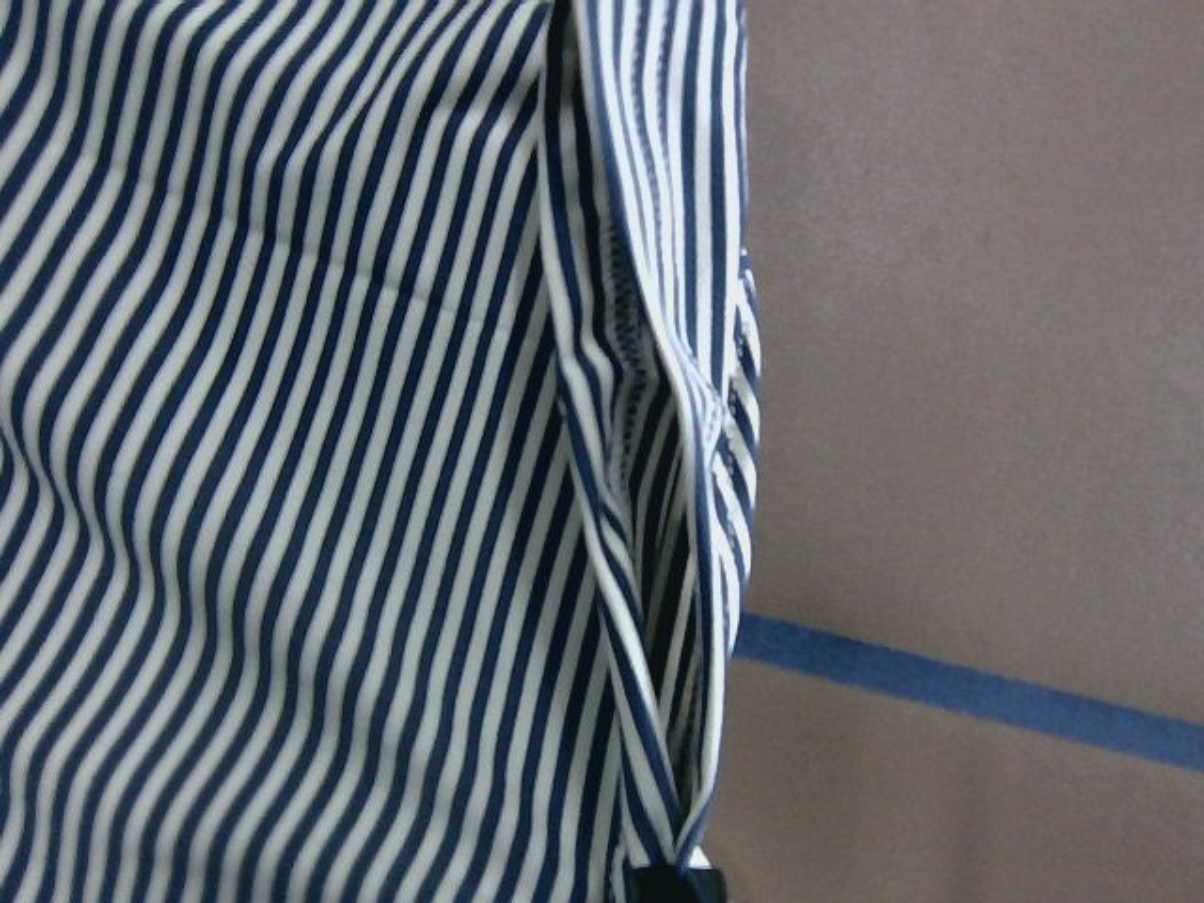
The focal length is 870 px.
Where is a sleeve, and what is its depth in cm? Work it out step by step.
Pixel: (642, 93)
Opposite edges: (571, 437), (759, 428)
Size in pixels = √((759 − 571)² + (437 − 428)²) = 188 px
True size ≈ 4.0 cm
Depth = focal length × true size ÷ size in pixels = 870 × 4.0 ÷ 188 = 18.5 cm
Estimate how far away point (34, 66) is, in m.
0.180
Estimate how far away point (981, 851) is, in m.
0.183
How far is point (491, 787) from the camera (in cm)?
17.6
